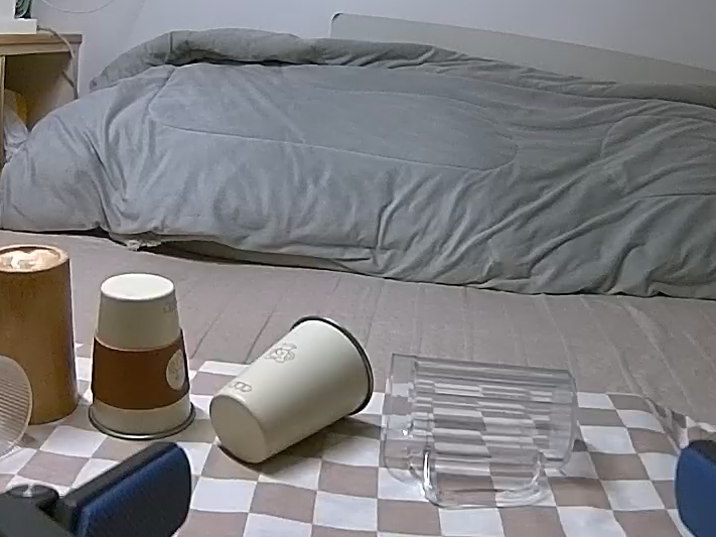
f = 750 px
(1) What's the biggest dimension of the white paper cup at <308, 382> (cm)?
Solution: 12.3
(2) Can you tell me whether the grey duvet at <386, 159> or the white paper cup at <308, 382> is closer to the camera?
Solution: white paper cup
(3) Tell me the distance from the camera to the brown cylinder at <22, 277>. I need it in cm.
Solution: 46.3
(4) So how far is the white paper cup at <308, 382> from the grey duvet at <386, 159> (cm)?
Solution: 76.6
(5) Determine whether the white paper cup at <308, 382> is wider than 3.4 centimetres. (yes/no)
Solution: yes
